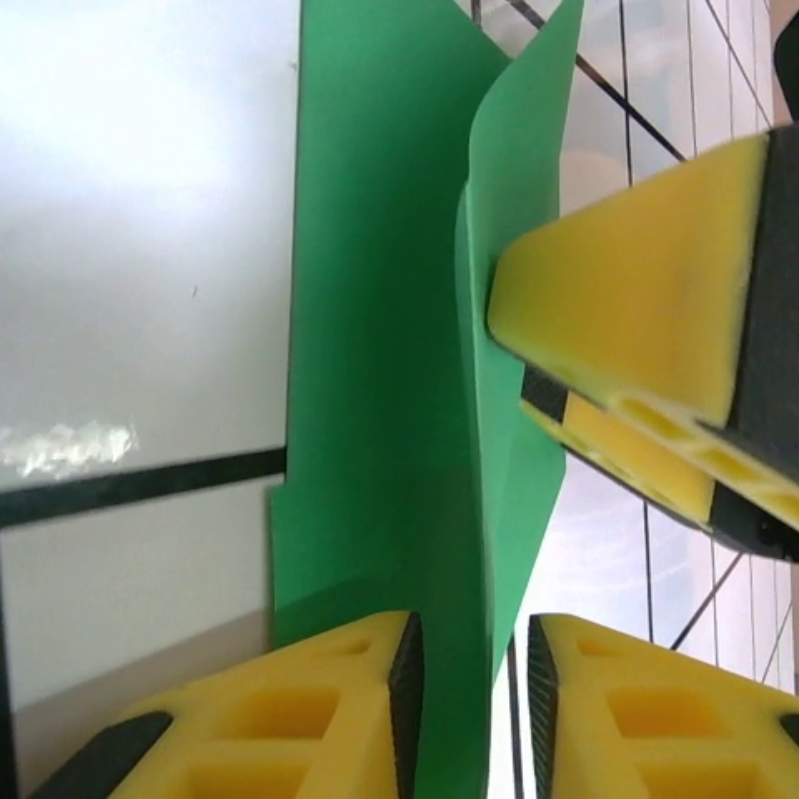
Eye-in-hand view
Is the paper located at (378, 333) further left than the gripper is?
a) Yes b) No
a

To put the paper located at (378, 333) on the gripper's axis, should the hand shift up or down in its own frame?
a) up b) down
a

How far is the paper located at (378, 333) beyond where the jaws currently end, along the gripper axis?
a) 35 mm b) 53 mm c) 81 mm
a

